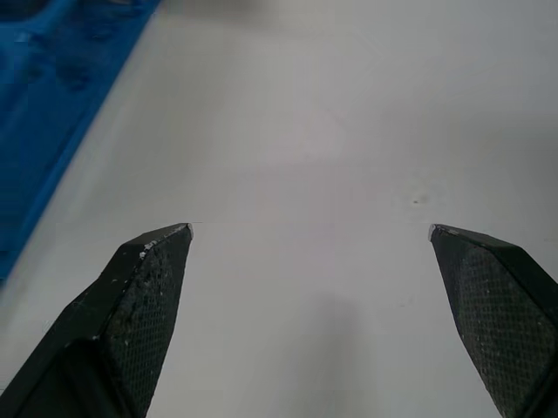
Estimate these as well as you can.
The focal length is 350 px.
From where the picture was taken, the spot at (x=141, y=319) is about 3 inches away.
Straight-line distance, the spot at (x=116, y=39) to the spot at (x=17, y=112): 3 inches.
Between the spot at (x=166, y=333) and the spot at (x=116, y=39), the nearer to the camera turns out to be the spot at (x=166, y=333).
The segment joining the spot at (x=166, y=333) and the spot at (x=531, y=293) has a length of 3 inches.
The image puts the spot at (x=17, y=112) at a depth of 5 inches.
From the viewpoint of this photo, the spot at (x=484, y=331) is 3 inches away.
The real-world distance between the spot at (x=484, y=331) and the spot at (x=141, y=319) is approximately 3 inches.
